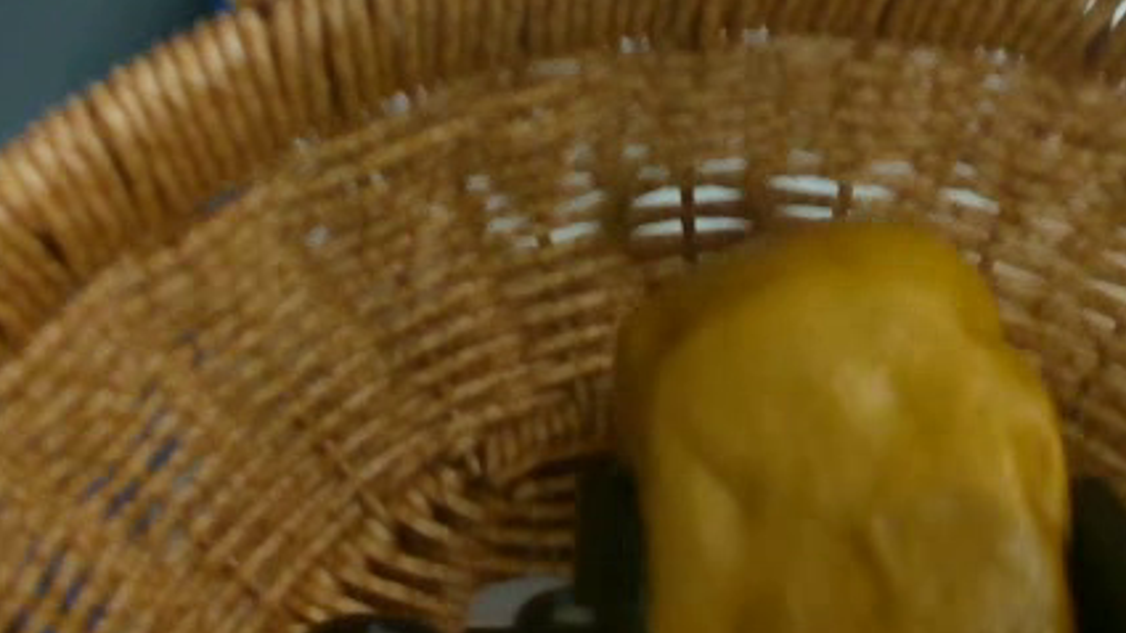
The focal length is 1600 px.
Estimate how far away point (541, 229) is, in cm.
22.3
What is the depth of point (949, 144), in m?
0.210
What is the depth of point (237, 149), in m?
0.194
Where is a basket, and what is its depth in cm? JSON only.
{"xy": [237, 369], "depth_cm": 21.6}
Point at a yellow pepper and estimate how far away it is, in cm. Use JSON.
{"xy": [843, 443], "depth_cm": 15.9}
